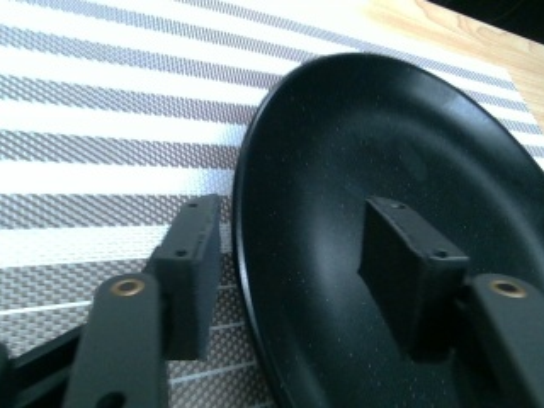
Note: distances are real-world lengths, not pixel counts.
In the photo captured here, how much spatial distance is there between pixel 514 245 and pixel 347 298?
12.7cm

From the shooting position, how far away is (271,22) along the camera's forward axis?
19.7cm

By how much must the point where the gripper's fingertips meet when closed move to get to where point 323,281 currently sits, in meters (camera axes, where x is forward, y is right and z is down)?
(0.009, 0.011, 0.018)

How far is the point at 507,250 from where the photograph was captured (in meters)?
0.196

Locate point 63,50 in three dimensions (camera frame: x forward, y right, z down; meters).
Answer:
(0.131, -0.076, -0.056)

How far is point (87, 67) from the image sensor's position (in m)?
0.133

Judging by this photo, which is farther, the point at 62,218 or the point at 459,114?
the point at 459,114

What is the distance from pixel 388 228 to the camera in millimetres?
83

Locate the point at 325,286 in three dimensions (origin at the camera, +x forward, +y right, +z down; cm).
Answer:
(12.1, 1.7, 2.7)

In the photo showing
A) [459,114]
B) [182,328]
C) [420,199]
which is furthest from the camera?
[459,114]

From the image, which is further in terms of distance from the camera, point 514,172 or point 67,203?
point 514,172

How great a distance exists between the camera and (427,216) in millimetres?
181

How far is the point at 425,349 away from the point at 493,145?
0.586 ft

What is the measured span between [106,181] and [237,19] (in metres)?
0.114

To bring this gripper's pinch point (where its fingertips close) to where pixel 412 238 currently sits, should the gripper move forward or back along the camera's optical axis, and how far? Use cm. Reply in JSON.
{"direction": "back", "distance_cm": 3.8}

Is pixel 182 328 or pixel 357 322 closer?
pixel 182 328

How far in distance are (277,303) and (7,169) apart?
89 millimetres

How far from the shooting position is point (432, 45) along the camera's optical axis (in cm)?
28.3

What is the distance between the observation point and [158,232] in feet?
0.397

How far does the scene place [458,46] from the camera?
304mm

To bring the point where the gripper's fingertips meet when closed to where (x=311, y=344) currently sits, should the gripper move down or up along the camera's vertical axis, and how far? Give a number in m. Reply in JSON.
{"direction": "down", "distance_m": 0.031}

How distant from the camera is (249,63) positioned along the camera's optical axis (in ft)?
0.576

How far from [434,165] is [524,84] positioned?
221mm

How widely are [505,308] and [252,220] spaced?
0.197 ft

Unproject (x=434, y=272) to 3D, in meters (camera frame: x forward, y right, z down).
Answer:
(0.068, 0.030, 0.013)

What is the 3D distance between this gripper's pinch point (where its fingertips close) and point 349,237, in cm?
3.9

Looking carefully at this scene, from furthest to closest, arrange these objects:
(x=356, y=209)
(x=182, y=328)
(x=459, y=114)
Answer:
(x=459, y=114), (x=356, y=209), (x=182, y=328)
